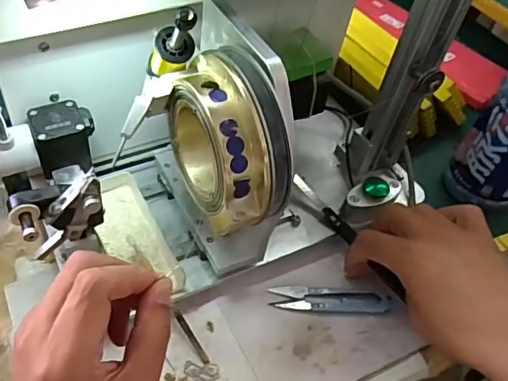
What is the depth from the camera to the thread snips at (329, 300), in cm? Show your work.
Edge pixels: (268, 291), (390, 298)
True span across the line of sight: about 10.6 cm
Span in pixels = sqrt((390 - 268)^2 + (298 - 291)^2) = 122 px
Focal length: about 500 px
Distance = focal length * true span / span in pixels = 500 * 10.6 / 122 = 43.4 cm
